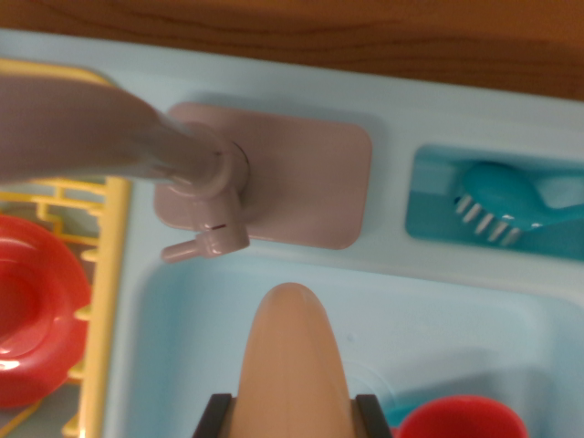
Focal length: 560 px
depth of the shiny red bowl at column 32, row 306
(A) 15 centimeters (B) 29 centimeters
(B)
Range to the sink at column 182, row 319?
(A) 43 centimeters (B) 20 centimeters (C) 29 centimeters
(C)
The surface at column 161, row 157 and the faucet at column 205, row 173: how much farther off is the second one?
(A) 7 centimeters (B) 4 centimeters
(B)
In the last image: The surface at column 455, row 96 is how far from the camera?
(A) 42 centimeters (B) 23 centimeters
(B)
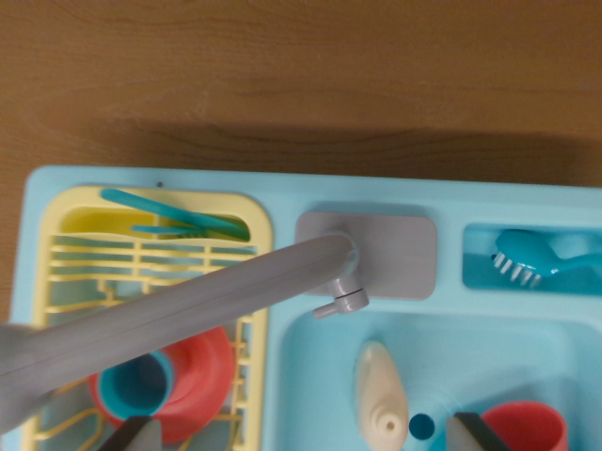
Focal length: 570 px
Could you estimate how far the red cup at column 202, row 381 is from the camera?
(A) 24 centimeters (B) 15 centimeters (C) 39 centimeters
(C)
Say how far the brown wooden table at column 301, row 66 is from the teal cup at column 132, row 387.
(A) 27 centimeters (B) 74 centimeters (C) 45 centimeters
(A)
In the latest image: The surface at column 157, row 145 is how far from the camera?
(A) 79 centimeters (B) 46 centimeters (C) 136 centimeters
(B)
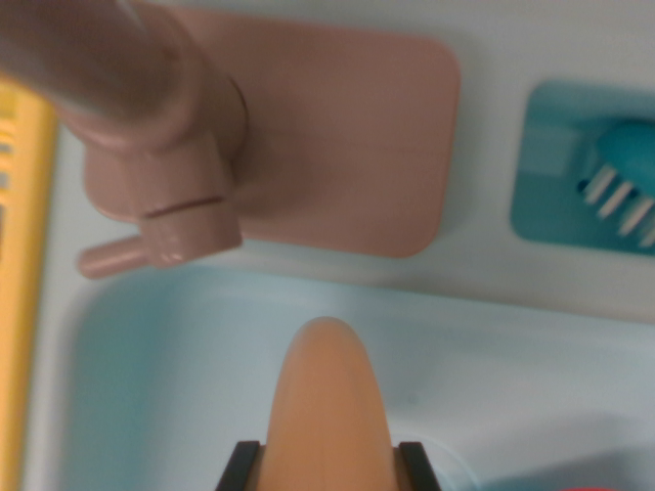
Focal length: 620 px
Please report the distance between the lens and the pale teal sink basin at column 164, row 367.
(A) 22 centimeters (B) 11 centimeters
(A)
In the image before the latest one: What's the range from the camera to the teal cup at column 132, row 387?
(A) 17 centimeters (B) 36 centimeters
(B)
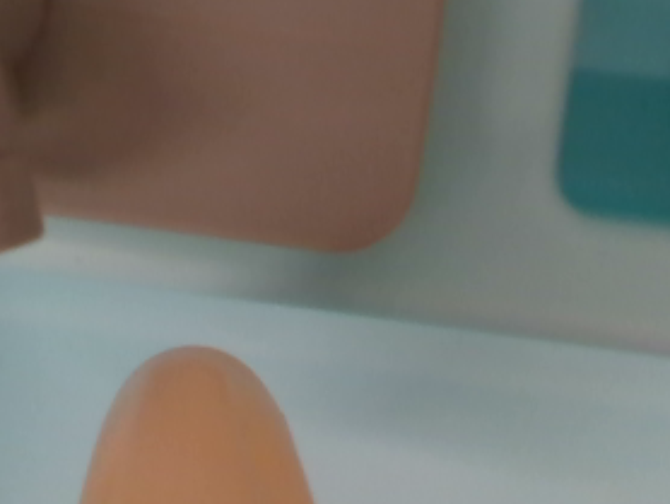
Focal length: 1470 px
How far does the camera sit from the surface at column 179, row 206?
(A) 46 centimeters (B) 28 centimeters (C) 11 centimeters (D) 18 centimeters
(D)
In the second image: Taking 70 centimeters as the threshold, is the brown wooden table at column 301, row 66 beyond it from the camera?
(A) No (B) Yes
(A)
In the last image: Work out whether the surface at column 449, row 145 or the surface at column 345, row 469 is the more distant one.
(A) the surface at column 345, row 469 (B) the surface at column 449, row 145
(A)
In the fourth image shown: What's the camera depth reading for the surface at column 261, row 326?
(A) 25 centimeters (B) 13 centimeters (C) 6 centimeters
(A)
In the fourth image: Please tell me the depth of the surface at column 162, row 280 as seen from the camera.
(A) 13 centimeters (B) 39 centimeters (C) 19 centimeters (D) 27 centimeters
(C)
